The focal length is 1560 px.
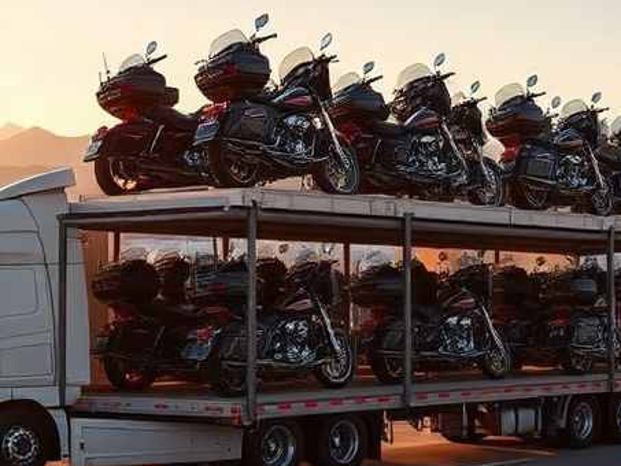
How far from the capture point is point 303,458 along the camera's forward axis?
57.2 ft

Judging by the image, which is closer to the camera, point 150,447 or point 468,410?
point 150,447

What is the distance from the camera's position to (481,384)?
19298mm

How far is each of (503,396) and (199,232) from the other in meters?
4.31

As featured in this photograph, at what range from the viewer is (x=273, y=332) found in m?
17.1

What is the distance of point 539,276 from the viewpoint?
23178 millimetres

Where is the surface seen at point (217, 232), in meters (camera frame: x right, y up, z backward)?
(-1.16, 0.01, -19.37)

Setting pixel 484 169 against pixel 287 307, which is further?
pixel 484 169

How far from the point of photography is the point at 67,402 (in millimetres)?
16870

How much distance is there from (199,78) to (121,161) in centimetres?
139

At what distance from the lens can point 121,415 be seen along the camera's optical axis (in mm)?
16800

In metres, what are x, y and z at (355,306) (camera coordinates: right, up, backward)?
(0.59, -0.96, -20.32)

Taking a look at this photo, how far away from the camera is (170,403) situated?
16.3 meters

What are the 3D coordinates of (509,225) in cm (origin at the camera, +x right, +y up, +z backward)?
(250, 9, -1955)

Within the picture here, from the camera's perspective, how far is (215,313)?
1712 cm

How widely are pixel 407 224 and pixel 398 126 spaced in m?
2.35

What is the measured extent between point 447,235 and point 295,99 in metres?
3.56

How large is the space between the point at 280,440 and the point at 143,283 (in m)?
2.63

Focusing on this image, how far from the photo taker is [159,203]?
54.3 ft

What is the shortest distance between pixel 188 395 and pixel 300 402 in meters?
1.29
